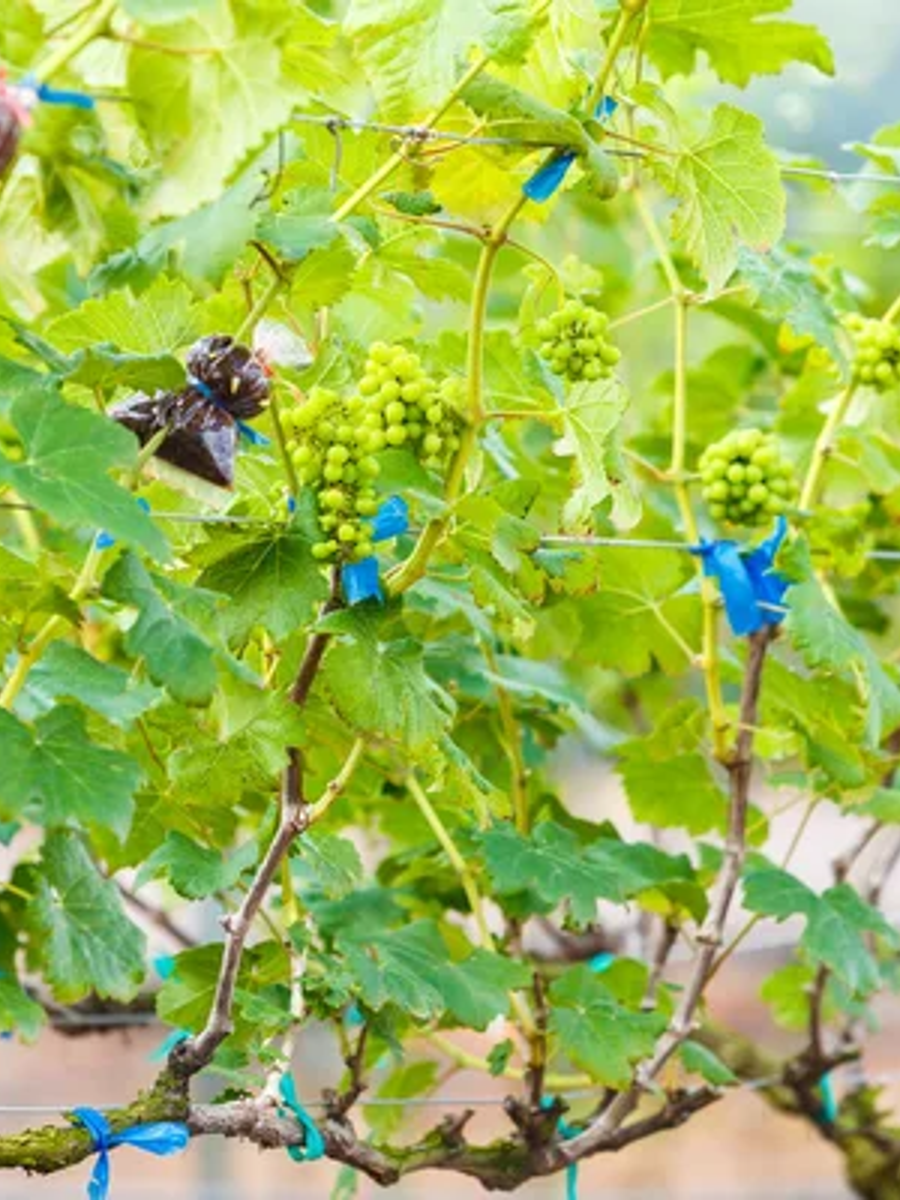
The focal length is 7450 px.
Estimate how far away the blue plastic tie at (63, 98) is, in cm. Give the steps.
Endpoints: (31, 91), (95, 102)
Actual size ≈ 4.1 cm
Apparent size = √((95 - 31)² + (102 - 91)²) = 65 px
Distance = focal length · actual size / apparent size = 7450 · 4.1 / 65 = 469.9 cm
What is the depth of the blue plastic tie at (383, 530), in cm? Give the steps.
Endpoints: (394, 495), (354, 604)
Actual size ≈ 7.9 cm
Apparent size = √((394 - 354)² + (604 - 495)²) = 116 px
Distance = focal length · actual size / apparent size = 7450 · 7.9 / 116 = 507.4 cm
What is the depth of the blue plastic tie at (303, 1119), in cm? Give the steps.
Endpoints: (290, 1070), (306, 1161)
Actual size ≈ 6.5 cm
Apparent size = √((306 - 290)² + (1161 - 1070)²) = 92 px
Distance = focal length · actual size / apparent size = 7450 · 6.5 / 92 = 526.4 cm
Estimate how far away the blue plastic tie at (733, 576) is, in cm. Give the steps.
Endpoints: (777, 518), (777, 625)
Actual size ≈ 7.8 cm
Apparent size = 625 - 518 = 107 px
Distance = focal length · actual size / apparent size = 7450 · 7.8 / 107 = 543.1 cm
